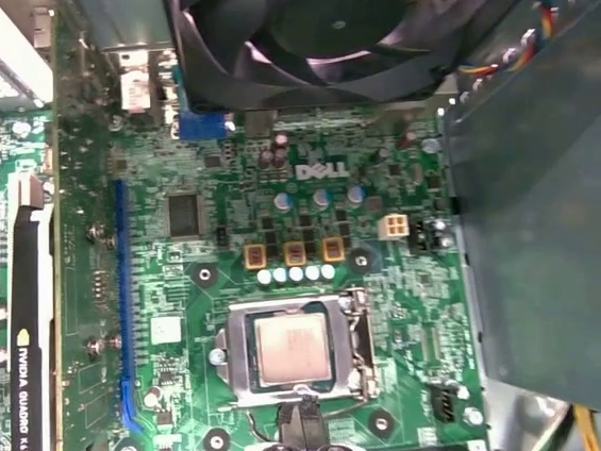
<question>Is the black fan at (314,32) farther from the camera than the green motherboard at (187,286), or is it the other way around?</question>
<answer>The green motherboard lies farther out.</answer>
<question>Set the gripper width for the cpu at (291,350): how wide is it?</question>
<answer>Somewhere near 3.2 cm.</answer>
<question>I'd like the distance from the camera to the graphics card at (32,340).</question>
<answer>12.1 cm.</answer>
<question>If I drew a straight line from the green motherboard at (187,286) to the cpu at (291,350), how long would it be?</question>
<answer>My estimate is 5.6 cm.</answer>
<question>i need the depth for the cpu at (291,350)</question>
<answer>That's 19.0 cm.</answer>
